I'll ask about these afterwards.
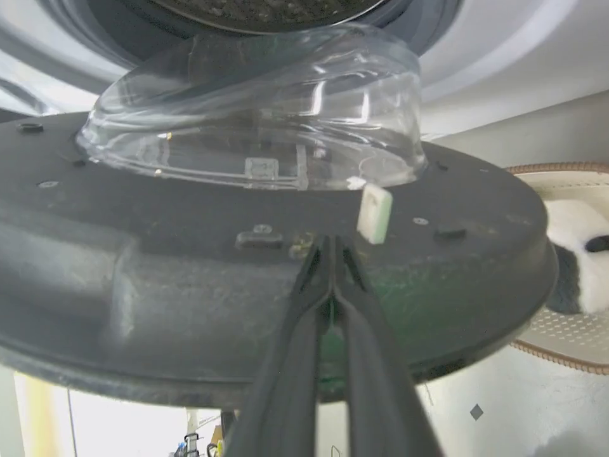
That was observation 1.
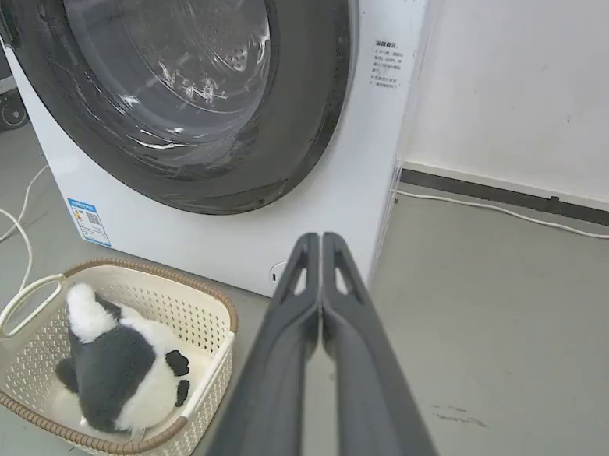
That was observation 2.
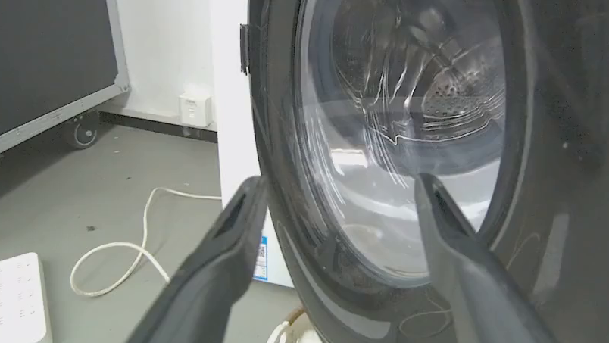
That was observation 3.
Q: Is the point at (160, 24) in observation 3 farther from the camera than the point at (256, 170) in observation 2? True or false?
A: True
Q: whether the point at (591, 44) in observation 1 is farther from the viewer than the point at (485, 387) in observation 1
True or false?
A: False
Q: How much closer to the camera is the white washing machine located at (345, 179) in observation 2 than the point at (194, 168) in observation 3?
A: 24.0 inches
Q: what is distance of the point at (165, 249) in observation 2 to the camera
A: About 29.1 inches
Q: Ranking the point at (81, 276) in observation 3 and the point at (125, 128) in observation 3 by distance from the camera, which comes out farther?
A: The point at (125, 128) in observation 3
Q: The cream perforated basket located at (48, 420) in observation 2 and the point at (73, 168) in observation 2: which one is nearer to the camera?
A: The cream perforated basket located at (48, 420) in observation 2
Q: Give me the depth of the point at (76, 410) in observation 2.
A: About 22.4 inches
